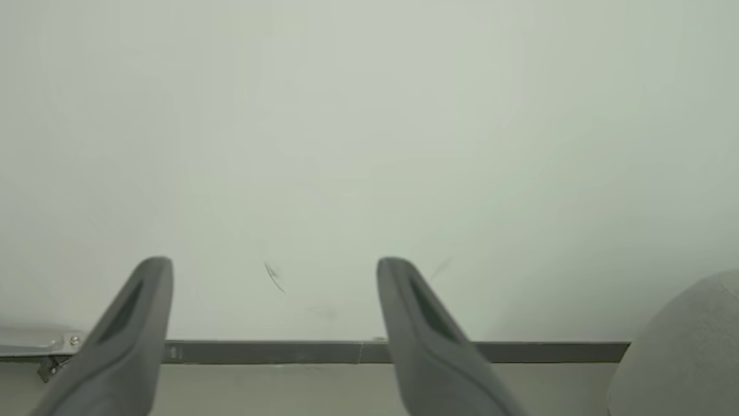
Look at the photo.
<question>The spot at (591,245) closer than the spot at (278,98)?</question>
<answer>No.</answer>
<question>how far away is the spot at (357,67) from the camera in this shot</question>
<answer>0.690 metres.</answer>
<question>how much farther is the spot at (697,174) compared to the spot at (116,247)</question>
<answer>0.152 metres.</answer>
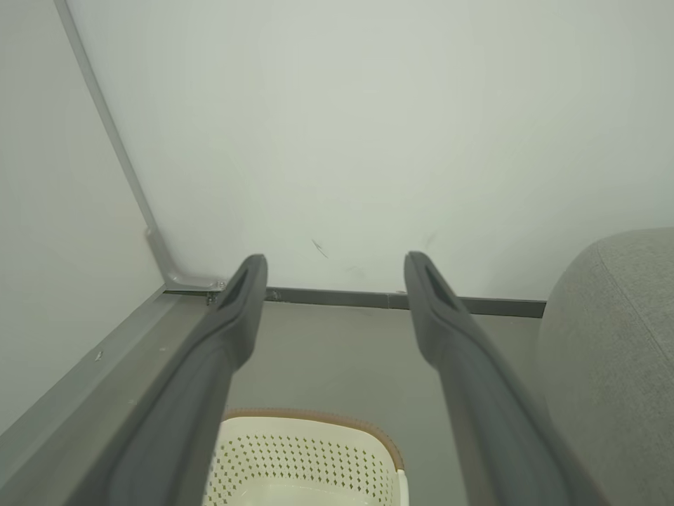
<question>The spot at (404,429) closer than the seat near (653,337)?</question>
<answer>No.</answer>
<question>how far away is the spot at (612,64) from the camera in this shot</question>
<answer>0.555 metres.</answer>
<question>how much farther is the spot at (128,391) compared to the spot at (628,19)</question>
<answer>0.266 metres.</answer>
